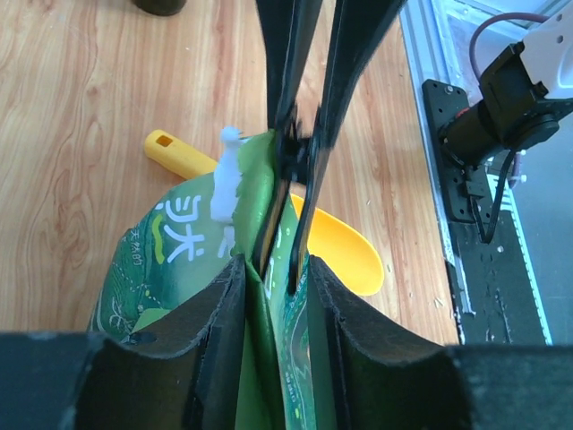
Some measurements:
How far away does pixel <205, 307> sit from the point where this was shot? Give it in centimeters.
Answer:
Roughly 9.3 centimeters from the viewpoint.
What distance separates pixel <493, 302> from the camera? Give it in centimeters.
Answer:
Estimated at 42.6 centimeters.
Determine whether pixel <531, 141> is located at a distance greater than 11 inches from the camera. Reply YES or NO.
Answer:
YES
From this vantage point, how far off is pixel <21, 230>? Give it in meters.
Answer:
Around 0.282 meters.
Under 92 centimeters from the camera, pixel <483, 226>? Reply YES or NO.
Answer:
YES
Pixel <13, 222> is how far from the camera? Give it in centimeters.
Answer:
Looks like 28.2 centimeters.
